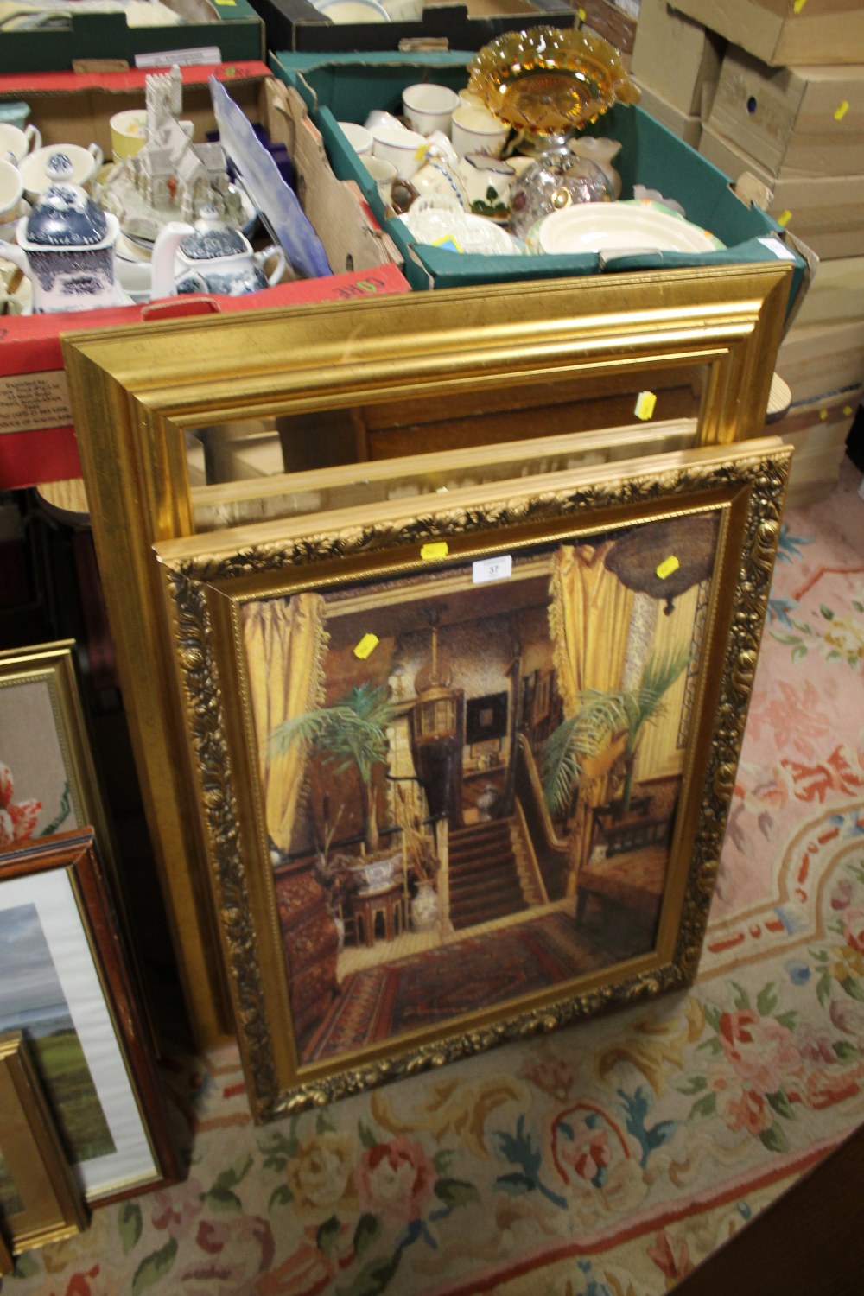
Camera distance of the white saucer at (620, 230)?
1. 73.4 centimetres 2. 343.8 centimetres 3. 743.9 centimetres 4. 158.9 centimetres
4
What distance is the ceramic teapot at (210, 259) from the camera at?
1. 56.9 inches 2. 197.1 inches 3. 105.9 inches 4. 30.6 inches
1
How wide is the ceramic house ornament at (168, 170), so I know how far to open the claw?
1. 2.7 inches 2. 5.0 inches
2
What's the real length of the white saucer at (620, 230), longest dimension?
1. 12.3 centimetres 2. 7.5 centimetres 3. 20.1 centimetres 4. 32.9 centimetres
3
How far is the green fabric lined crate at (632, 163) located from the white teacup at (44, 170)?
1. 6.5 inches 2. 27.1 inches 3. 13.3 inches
2
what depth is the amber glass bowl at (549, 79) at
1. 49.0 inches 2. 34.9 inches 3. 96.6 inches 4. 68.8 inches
4
